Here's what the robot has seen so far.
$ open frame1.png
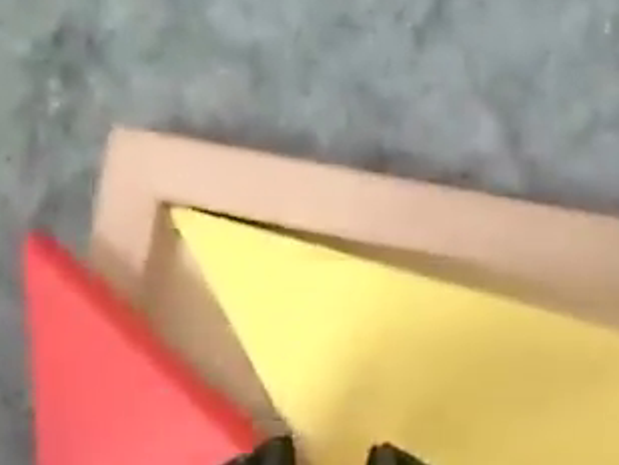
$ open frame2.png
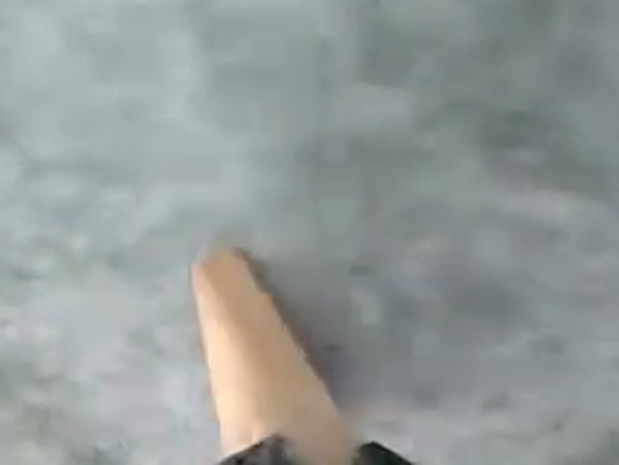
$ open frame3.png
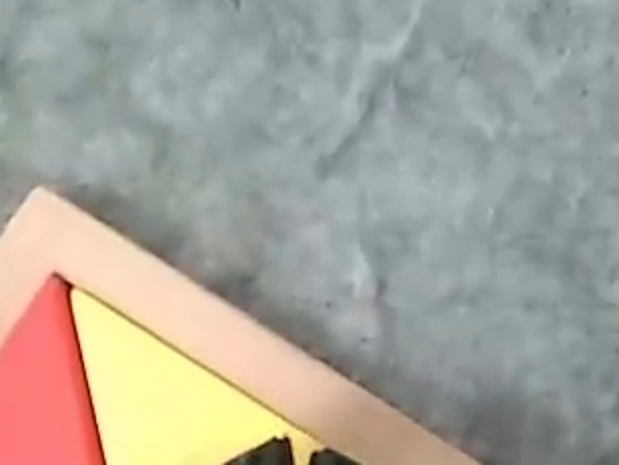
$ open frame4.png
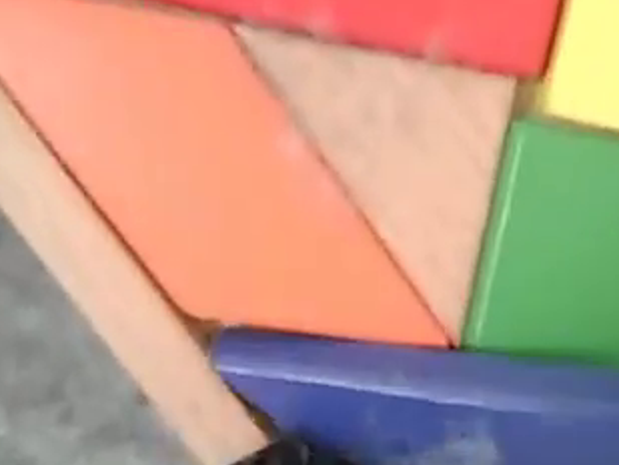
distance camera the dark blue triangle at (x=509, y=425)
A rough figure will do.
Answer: Approximately 4 inches
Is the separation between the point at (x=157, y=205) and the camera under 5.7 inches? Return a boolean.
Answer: True
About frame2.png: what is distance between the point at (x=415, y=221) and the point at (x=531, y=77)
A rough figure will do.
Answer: Approximately 1 inch
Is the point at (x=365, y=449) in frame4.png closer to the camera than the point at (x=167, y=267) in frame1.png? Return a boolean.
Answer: True
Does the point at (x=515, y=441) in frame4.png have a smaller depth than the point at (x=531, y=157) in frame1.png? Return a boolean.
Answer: True
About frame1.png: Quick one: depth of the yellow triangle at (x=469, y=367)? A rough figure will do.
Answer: Approximately 5 inches
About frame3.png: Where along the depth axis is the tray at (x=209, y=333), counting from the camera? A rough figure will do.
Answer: Approximately 5 inches
